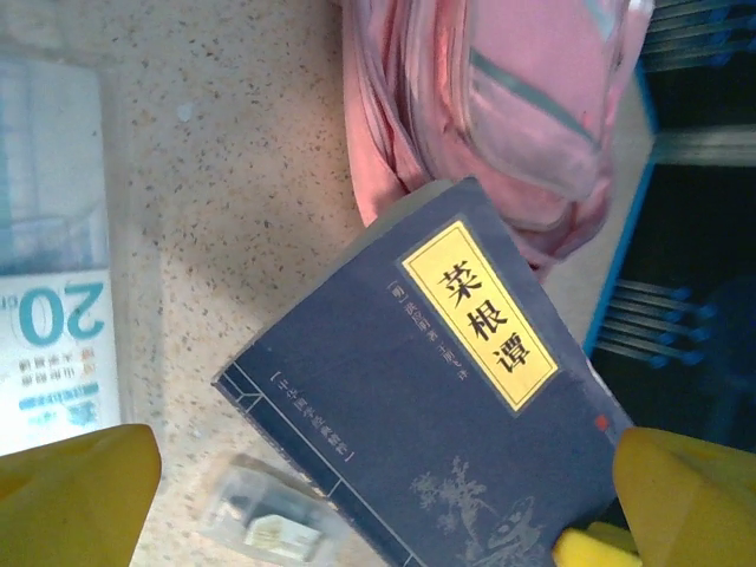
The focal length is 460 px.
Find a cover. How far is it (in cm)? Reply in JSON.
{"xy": [449, 390], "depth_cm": 19.5}
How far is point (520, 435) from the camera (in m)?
0.210
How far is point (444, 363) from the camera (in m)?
0.193
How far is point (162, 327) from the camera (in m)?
0.237
